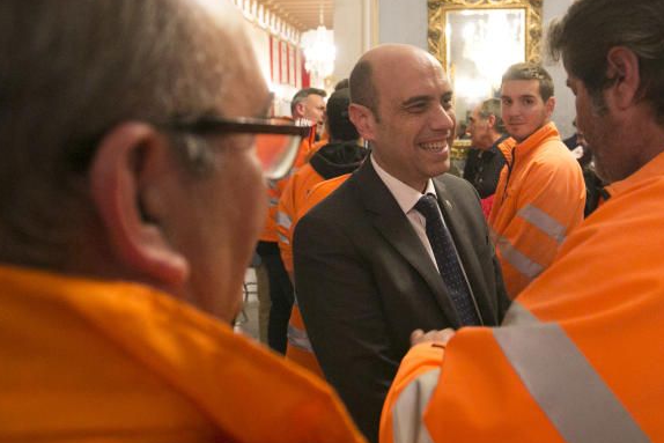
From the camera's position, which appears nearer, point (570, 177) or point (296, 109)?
point (570, 177)

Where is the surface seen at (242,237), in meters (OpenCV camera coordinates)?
(-0.09, 0.02, 0.61)

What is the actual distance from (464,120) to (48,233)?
617 cm

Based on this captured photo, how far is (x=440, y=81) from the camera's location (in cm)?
212

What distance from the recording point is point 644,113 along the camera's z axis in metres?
1.08

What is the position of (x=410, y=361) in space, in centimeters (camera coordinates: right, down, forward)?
(14, 24, 105)

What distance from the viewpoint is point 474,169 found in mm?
4840

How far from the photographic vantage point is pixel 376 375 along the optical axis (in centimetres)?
160

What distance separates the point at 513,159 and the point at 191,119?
10.2 feet

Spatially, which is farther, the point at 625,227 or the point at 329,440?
the point at 625,227

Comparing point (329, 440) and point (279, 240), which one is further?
point (279, 240)

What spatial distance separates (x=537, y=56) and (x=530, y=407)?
19.2 ft

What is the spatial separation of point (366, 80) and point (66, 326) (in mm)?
1844

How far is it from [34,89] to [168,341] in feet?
0.65

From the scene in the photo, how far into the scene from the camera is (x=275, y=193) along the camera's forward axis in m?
4.16

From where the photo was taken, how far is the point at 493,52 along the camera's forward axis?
607 cm

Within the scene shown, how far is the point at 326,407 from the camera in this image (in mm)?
559

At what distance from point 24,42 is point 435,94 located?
178 centimetres

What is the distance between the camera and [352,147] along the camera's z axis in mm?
3386

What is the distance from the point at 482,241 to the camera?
2035mm

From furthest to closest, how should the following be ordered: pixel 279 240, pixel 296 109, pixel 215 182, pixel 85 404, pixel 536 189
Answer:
pixel 296 109, pixel 279 240, pixel 536 189, pixel 215 182, pixel 85 404

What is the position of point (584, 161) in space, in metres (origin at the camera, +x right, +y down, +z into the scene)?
(1.99, -0.47, 4.45)

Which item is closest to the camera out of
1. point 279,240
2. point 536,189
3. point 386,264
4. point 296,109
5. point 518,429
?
point 518,429
